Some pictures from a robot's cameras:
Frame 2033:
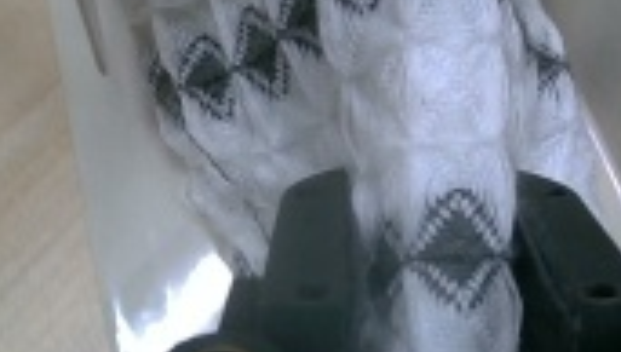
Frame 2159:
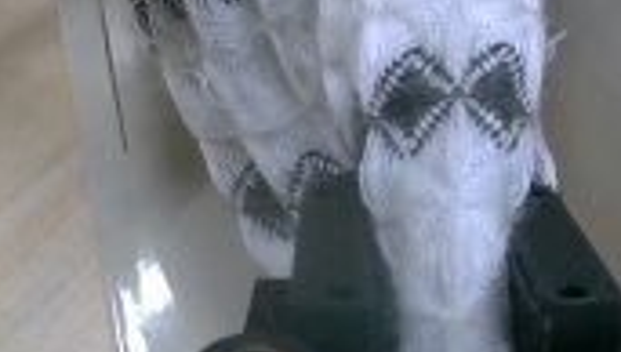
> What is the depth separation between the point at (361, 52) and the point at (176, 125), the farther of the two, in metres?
The gap is 0.087 m.
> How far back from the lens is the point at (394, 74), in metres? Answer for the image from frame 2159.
Roughly 0.085 m from the viewpoint.
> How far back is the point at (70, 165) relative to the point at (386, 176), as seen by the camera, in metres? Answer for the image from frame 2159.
The gap is 0.079 m.
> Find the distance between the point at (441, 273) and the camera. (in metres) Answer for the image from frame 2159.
Estimated at 0.082 m.
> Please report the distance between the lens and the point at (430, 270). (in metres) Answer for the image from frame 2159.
Estimated at 0.082 m.
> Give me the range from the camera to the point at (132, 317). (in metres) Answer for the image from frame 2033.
Roughly 0.116 m.
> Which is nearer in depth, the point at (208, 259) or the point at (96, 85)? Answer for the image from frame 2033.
The nearer one is the point at (208, 259).
